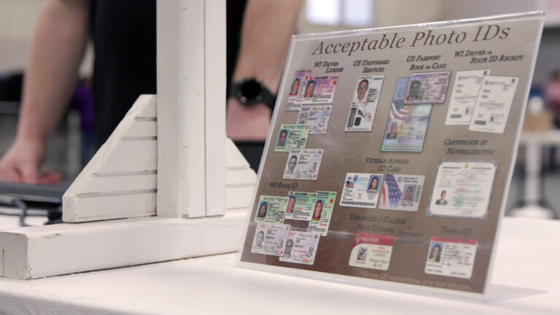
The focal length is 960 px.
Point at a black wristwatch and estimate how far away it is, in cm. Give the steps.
Pixel: (252, 92)
Opposite edges: (231, 87), (275, 99)
Span in the image = √((275 − 231)² + (99 − 87)²) = 46 px
Physical span ≈ 6.7 cm
Depth = focal length × physical span / span in the image = 960 × 6.7 / 46 = 139.8 cm
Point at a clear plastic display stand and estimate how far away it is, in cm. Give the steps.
Pixel: (395, 156)
Opposite edges: (292, 274), (533, 12)
Span in the image = √((533 − 292)² + (274 − 12)²) = 356 px
Physical span ≈ 33.7 cm
Depth = focal length × physical span / span in the image = 960 × 33.7 / 356 = 90.9 cm
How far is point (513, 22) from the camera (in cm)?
87.9
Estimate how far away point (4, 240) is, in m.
0.959
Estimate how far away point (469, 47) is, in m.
0.903
